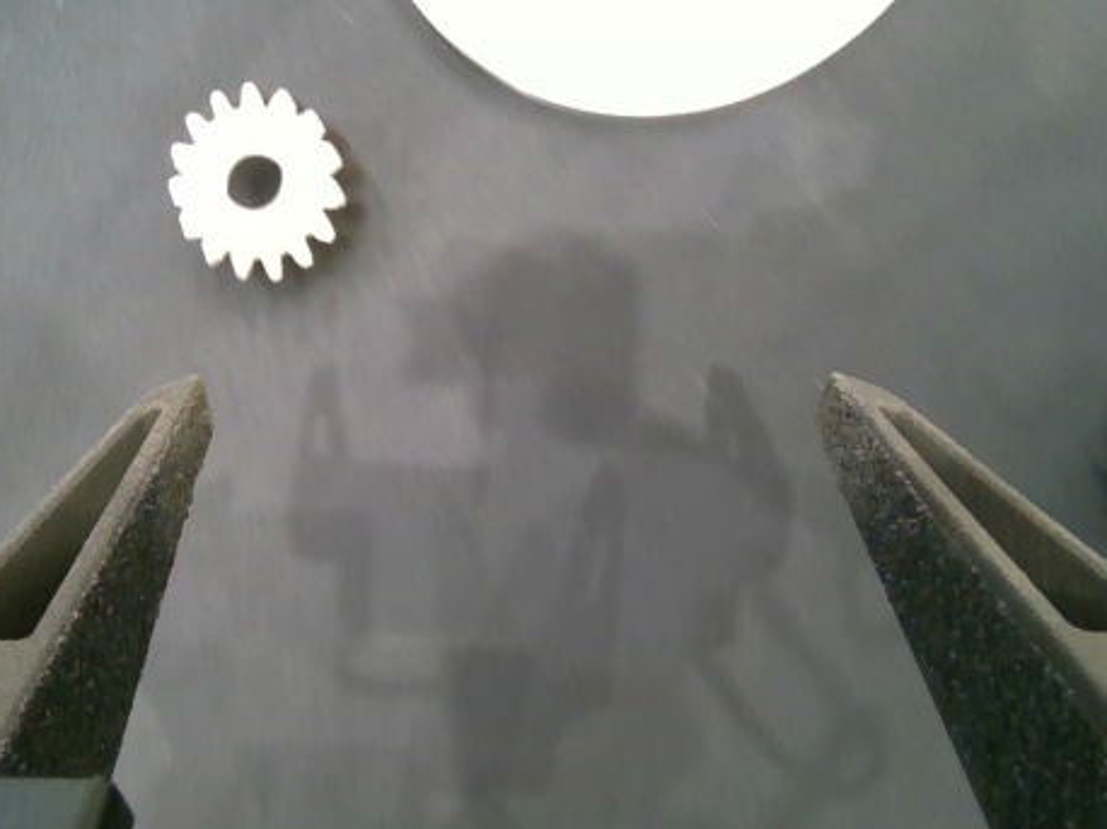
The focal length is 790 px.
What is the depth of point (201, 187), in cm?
18.4
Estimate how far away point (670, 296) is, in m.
0.197
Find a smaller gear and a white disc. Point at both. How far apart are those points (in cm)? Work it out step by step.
Smaller gear: at (254, 189), depth ~ 18.8 cm
White disc: at (632, 59), depth ~ 18.3 cm
Gap in the image plane ~ 9.4 cm
Depth gap = 18.8 - 18.3 = 0.5 cm
Straight-line distance = sqrt(gap in the image plane**2 + depth gap**2) = sqrt(9.4**2 + 0.5**2) = 9.4 cm
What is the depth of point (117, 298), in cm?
21.8
